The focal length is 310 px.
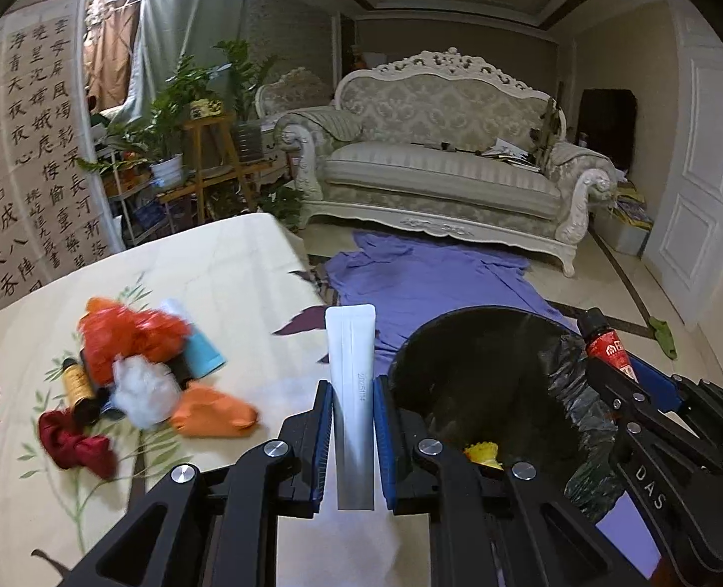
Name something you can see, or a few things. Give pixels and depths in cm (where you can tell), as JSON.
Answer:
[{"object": "panelled white door", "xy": [696, 178]}, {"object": "ornate carved sofa", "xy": [442, 178], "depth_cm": 140.1}]

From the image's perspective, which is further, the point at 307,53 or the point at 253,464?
the point at 307,53

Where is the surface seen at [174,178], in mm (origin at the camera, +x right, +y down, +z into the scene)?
(-797, -510, 1076)

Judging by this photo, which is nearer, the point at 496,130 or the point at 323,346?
the point at 323,346

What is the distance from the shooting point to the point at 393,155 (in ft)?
4.823

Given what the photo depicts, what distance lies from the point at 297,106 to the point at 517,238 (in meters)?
2.741

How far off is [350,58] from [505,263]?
4.697 metres

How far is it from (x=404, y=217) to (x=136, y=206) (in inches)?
55.46

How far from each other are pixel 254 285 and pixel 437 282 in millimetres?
1166

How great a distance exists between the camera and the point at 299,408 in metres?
0.167

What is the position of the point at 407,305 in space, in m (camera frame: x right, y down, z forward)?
(0.183, 0.048, 1.220)

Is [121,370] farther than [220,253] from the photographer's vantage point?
No

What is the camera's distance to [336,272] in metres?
1.419

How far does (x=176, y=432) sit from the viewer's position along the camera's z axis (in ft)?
0.482

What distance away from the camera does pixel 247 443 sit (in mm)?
146

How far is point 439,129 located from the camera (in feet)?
5.887

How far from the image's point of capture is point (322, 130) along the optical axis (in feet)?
4.913

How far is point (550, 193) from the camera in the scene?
4.127 ft
